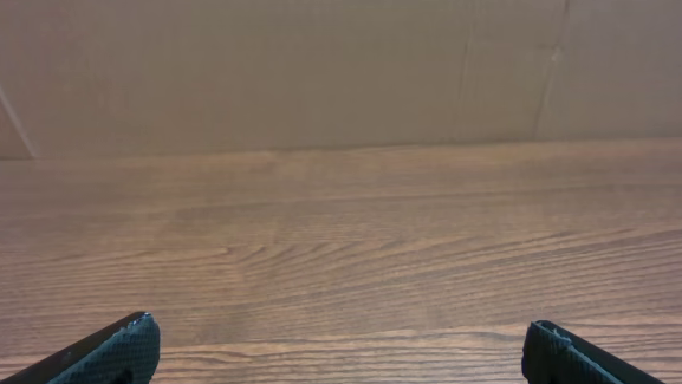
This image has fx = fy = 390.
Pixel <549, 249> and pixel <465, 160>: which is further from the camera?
pixel <465, 160>
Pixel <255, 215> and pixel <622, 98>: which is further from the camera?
pixel <622, 98>
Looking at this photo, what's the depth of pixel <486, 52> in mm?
572 mm
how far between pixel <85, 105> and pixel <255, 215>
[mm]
336 mm
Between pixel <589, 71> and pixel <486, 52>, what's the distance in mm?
177 mm
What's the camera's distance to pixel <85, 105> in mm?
566 mm
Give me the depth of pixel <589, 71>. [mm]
599 mm
